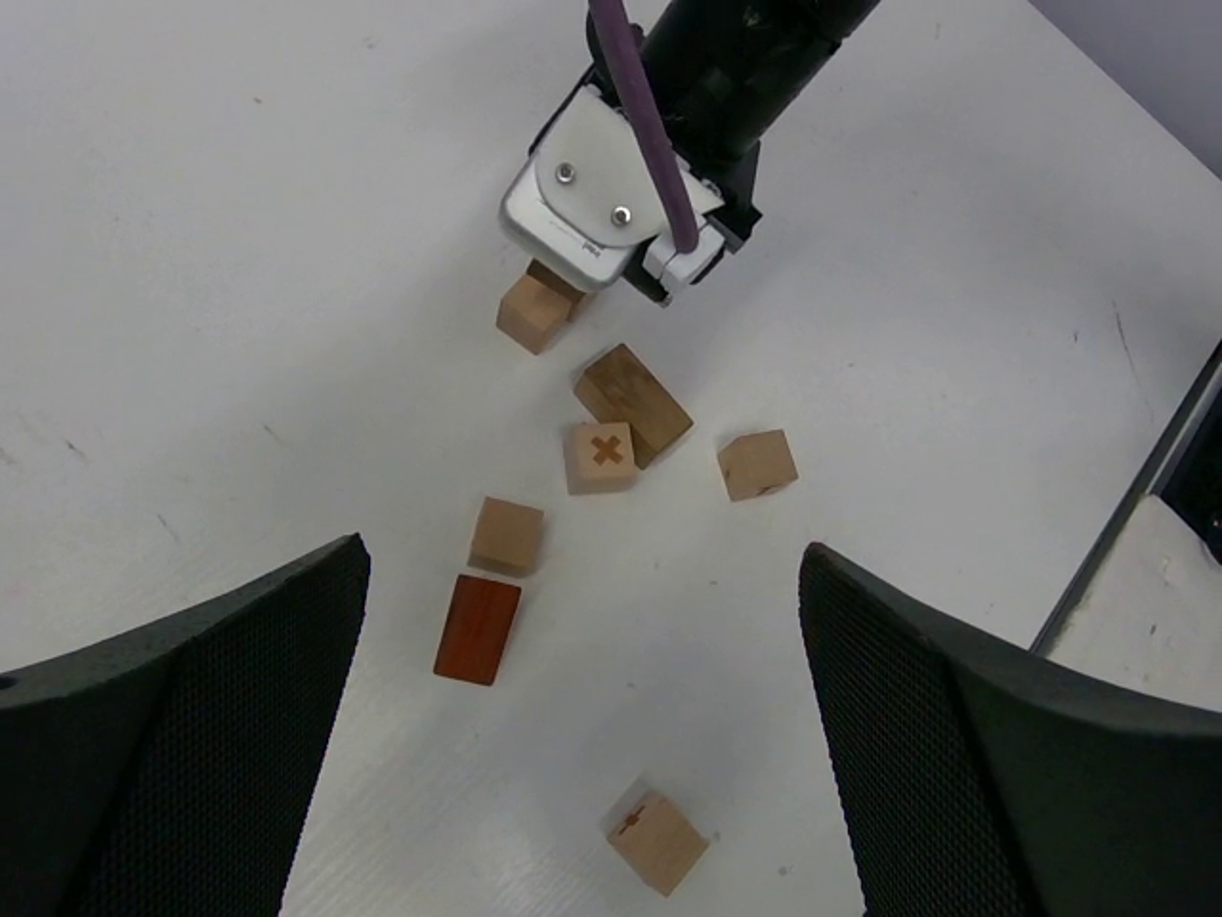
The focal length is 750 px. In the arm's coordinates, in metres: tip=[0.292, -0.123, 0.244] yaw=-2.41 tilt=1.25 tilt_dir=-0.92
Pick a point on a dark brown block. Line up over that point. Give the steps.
Dark brown block: at (482, 602)
Where the gripper would land: (488, 661)
Error right in the image ~ -0.006 m
Error up in the image ~ 0.024 m
Image right, in the arm's axes = (cos(yaw), sin(yaw)) = (cos(-2.41), sin(-2.41)) = (-0.744, -0.668)
Image up, in the arm's axes = (-sin(yaw), cos(yaw)) = (0.668, -0.744)
Move = error right * image right + error up * image up = -0.006 * (-0.744, -0.668) + 0.024 * (0.668, -0.744) = (0.020, -0.014) m
New position = tip + move = (0.292, -0.123) + (0.020, -0.014) = (0.312, -0.137) m
Length of the move = sqrt(0.020**2 + (-0.014)**2) = 0.024 m
Lined up to begin with (within 0.02 m)? 0.024 >= 0.02, so no
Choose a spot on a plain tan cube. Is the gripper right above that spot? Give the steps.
Plain tan cube: at (757, 463)
Where the gripper would land: (488, 661)
Error right in the image ~ 0.136 m
Error up in the image ~ 0.109 m
Image right, in the arm's axes = (cos(yaw), sin(yaw)) = (cos(-2.41), sin(-2.41)) = (-0.744, -0.668)
Image up, in the arm's axes = (-sin(yaw), cos(yaw)) = (0.668, -0.744)
Move = error right * image right + error up * image up = 0.136 * (-0.744, -0.668) + 0.109 * (0.668, -0.744) = (-0.028, -0.172) m
New position = tip + move = (0.292, -0.123) + (-0.028, -0.172) = (0.264, -0.295) m
Length of the move = sqrt((-0.028)**2 + (-0.172)**2) = 0.174 m
Lined up (within 0.02 m)? 0.174 >= 0.02, so no
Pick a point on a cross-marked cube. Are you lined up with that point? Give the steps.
Cross-marked cube: at (600, 459)
Where the gripper would land: (488, 661)
Error right in the image ~ 0.048 m
Error up in the image ~ 0.100 m
Image right, in the arm's axes = (cos(yaw), sin(yaw)) = (cos(-2.41), sin(-2.41)) = (-0.744, -0.668)
Image up, in the arm's axes = (-sin(yaw), cos(yaw)) = (0.668, -0.744)
Move = error right * image right + error up * image up = 0.048 * (-0.744, -0.668) + 0.100 * (0.668, -0.744) = (0.031, -0.106) m
New position = tip + move = (0.292, -0.123) + (0.031, -0.106) = (0.323, -0.229) m
Length of the move = sqrt(0.031**2 + (-0.106)**2) = 0.110 m
Lined up (within 0.02 m)? 0.110 >= 0.02, so no
